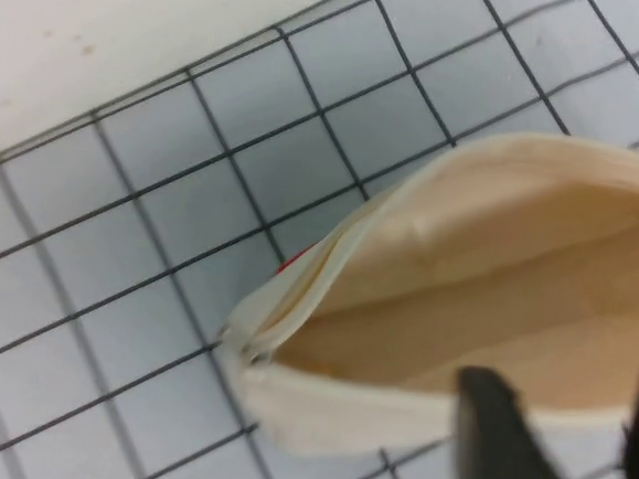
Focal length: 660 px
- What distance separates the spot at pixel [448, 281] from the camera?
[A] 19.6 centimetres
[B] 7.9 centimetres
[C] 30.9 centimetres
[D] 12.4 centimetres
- C
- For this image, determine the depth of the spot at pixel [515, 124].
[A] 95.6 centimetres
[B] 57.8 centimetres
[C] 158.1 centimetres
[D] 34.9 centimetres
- D
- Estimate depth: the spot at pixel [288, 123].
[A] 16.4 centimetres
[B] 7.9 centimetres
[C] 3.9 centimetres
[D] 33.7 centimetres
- D
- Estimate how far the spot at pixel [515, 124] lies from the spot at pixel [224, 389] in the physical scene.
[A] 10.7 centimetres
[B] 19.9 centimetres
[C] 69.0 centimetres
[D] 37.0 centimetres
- B
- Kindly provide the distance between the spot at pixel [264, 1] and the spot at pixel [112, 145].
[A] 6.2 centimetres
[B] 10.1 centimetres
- B
